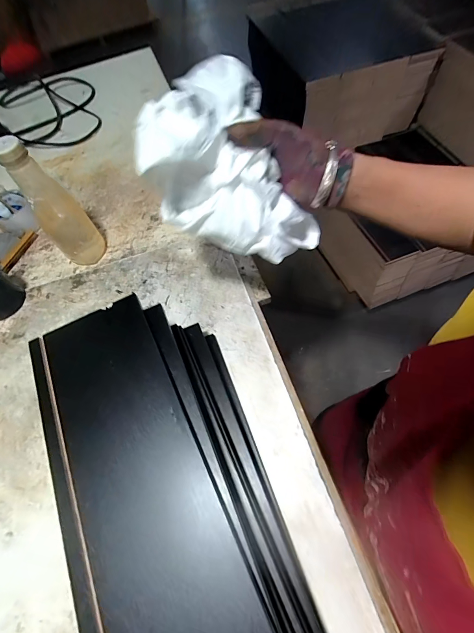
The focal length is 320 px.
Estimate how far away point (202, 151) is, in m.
0.285
